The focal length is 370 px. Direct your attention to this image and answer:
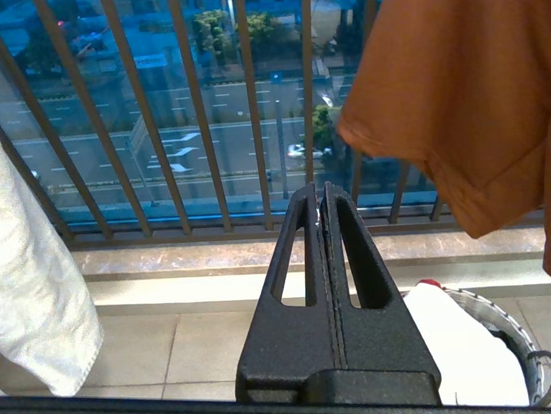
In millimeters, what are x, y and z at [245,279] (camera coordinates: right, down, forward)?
(-102, 241, 1245)

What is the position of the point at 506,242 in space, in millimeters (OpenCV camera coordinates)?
(722, 110, 1147)

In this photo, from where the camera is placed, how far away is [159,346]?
1.326 meters

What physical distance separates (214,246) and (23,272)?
0.640m

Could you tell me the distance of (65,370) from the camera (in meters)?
0.785

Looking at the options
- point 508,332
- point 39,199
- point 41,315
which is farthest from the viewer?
point 39,199

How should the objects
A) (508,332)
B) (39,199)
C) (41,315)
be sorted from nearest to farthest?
(41,315) < (508,332) < (39,199)

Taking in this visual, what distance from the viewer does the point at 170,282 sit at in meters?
1.271

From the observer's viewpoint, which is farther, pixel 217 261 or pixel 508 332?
pixel 217 261

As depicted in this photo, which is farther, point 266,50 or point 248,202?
point 248,202

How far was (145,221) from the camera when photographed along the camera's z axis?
3.953 ft

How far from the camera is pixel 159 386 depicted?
123.6cm

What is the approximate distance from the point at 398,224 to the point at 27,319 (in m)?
0.985

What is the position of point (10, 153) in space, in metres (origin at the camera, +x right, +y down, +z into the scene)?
(-0.723, -0.144, 1.023)

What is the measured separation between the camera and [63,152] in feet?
3.359

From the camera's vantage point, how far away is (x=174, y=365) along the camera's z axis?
127.8 centimetres

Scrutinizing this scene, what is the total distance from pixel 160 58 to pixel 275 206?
1.783ft

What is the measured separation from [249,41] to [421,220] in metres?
0.753

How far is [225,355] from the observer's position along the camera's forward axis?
1.286m

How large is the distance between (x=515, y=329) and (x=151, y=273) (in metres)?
1.036

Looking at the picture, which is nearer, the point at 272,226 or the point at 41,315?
the point at 41,315

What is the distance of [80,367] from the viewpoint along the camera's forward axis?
32.12 inches

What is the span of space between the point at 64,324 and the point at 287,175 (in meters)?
0.662
